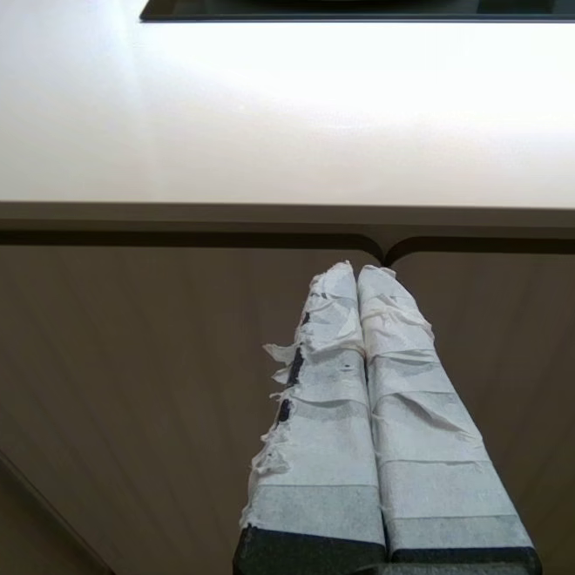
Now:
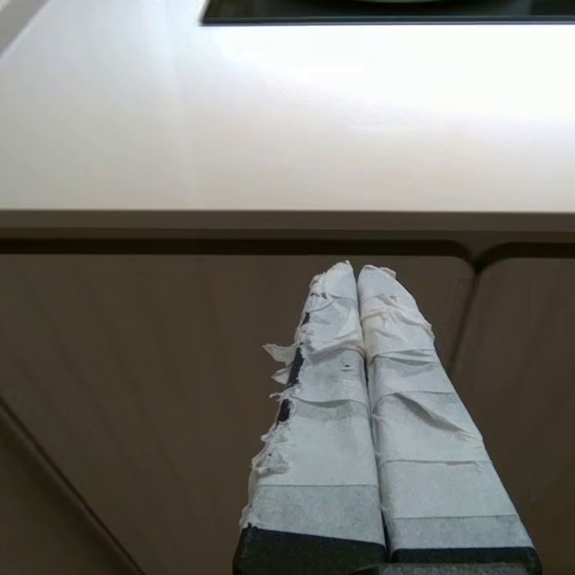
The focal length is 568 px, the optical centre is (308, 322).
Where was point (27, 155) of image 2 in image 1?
out of view
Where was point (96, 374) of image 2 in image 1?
[32, 364]
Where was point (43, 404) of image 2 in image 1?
out of view
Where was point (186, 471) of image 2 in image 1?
[135, 463]
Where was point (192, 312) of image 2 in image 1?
[117, 303]
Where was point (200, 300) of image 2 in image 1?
[123, 291]
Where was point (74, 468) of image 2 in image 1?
[24, 459]
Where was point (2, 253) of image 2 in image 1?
out of view
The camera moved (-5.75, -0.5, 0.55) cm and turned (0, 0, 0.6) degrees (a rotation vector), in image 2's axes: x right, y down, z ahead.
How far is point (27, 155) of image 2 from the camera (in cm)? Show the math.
In image 1: out of view, so can't triangulate
Depth ≈ 38.7 cm
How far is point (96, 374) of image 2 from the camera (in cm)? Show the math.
In image 1: (32, 364)
Lens distortion: small
With the camera's turn undone = (32, 364) rotated by (0, 0, -0.6) degrees = (32, 367)
Shift in x = 32 - 96 = -64 px
Pixels from centre = 32 - 308 = -276 px
Depth = (focal length * move right - pixels from centre * move ahead) / shift = (568 * (-5.75) - (-276) * 0.55) / (-64) = (-3266 - (-151.8)) / (-64) = -3114.2 / (-64) = 48.7 cm
